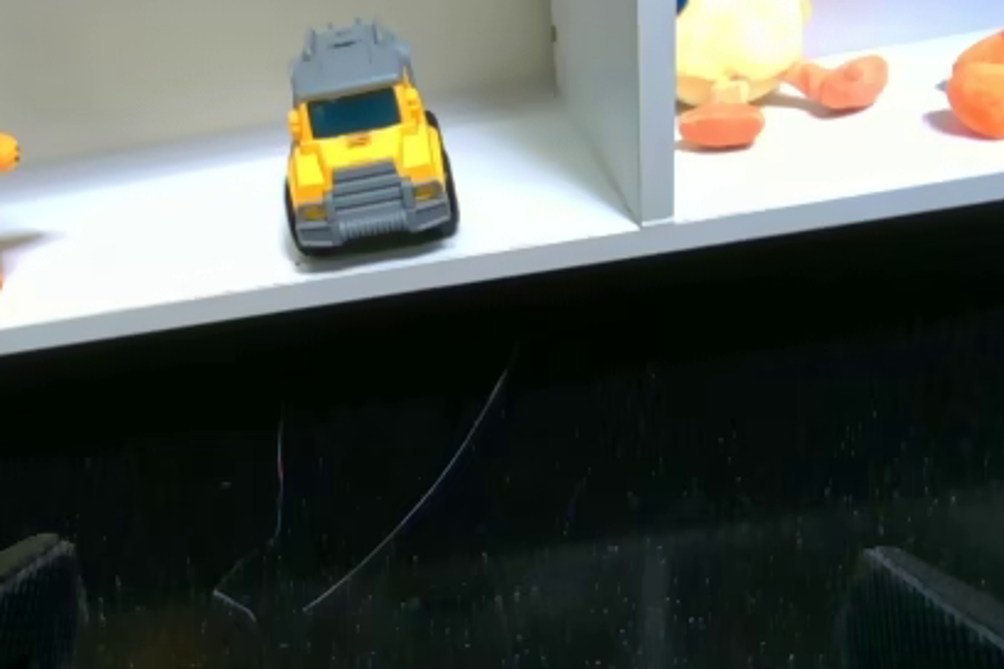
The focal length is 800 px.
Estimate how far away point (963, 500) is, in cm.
28.3
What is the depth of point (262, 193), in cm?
37.3
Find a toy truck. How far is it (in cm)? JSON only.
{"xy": [367, 190], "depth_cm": 28.5}
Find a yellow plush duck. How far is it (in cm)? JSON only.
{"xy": [744, 8], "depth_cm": 32.4}
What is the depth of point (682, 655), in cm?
25.1
